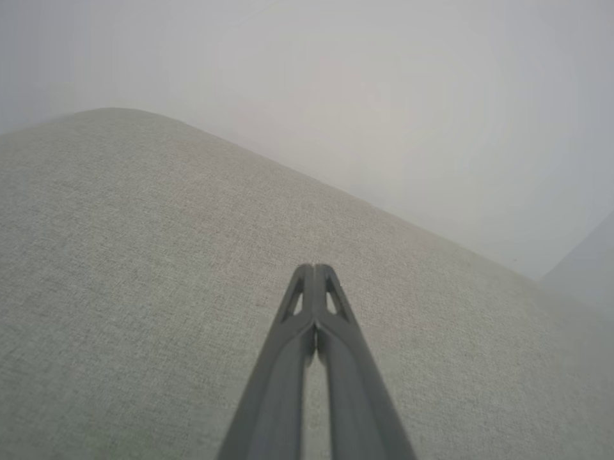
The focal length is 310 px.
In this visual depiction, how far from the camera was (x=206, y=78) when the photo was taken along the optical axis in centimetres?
62.2

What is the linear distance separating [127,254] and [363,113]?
1.705 ft

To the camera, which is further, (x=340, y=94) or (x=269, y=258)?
(x=340, y=94)

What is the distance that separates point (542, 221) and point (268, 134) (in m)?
0.651

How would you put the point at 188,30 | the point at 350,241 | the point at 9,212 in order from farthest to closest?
the point at 188,30 → the point at 350,241 → the point at 9,212

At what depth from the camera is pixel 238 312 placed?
0.230 meters

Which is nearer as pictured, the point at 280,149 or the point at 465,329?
the point at 465,329

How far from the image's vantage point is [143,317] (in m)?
0.204

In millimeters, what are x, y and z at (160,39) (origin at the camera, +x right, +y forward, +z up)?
(-285, 595, 371)

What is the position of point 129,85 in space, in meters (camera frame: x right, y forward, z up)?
(-0.373, 0.651, 0.303)

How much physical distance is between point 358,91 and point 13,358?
1.987 ft

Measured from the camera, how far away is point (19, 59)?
65.2cm

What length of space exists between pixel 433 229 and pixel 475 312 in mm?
430

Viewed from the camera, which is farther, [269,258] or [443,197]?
[443,197]

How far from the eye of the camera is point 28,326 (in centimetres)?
17.7

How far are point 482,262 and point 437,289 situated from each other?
0.159 m

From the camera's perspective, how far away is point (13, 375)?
159mm

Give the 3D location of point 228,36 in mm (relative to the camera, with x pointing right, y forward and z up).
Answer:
(-149, 576, 364)

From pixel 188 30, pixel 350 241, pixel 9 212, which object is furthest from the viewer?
pixel 188 30

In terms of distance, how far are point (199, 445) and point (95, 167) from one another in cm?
27.4

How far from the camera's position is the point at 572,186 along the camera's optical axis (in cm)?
64.2

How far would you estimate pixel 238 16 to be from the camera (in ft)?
1.821

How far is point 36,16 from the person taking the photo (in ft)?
1.974
